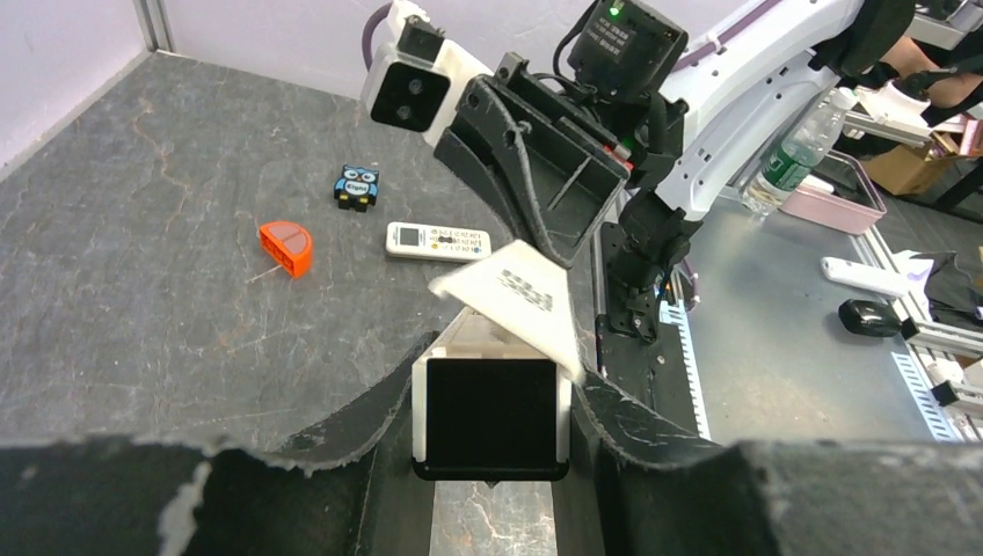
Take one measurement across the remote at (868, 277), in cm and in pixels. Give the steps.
Real size ≈ 15.3 cm
Edge pixels: (822, 265), (908, 288)
Size in the image = sqrt((908 - 822)^2 + (288 - 265)^2) = 89 px
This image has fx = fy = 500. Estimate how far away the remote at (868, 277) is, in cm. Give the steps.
Depth = focal length * real size / size in the image = 500 * 15.3 / 89 = 86.0 cm
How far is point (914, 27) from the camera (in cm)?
85.0
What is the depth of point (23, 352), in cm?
44.8
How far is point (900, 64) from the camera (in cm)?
124.2
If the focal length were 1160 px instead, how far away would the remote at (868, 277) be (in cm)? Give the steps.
Depth = focal length * real size / size in the image = 1160 * 15.3 / 89 = 199.4 cm
